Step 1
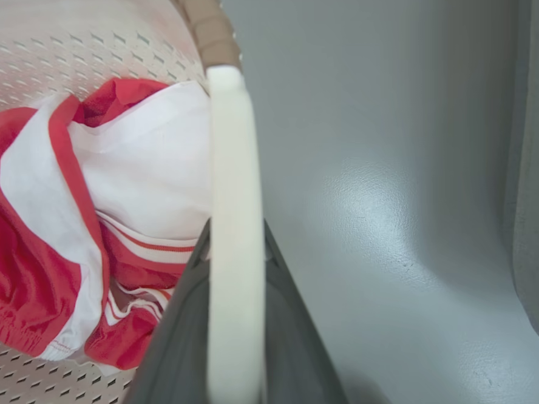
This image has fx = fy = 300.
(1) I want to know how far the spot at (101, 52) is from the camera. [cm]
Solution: approx. 14.6 cm
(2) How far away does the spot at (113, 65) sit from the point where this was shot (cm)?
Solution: approx. 15.4 cm
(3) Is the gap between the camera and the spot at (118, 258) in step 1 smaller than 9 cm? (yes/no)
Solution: no
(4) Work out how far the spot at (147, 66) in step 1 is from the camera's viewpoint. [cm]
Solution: approx. 15.2 cm
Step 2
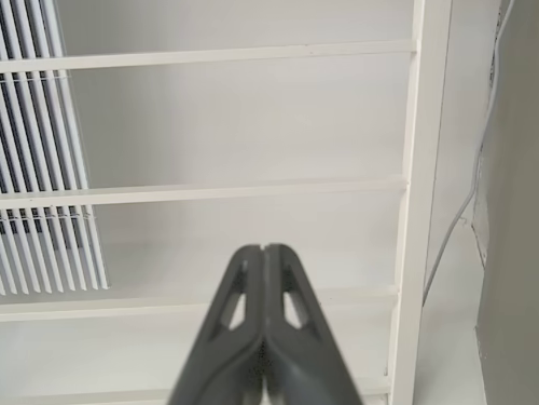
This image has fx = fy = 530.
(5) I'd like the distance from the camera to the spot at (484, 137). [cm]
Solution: approx. 95.4 cm
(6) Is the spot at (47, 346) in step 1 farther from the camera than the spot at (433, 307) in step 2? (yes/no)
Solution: no
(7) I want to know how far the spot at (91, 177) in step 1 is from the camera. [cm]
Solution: approx. 15.0 cm
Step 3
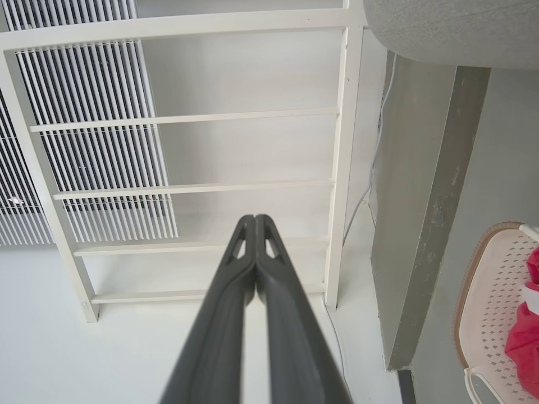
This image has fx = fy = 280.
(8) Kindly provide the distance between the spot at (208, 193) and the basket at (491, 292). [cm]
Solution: approx. 83.0 cm
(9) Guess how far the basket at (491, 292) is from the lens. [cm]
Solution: approx. 47.1 cm
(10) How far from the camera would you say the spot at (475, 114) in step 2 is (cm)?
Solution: approx. 98.4 cm
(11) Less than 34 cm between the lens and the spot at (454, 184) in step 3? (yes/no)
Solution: no
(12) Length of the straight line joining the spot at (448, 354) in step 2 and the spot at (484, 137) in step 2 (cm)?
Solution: approx. 40.6 cm
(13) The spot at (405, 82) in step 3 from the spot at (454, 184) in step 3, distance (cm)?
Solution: approx. 29.6 cm
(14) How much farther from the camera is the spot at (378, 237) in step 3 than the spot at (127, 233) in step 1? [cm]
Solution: 80.9 cm
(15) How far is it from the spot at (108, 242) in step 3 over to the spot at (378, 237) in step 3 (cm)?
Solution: approx. 93.6 cm
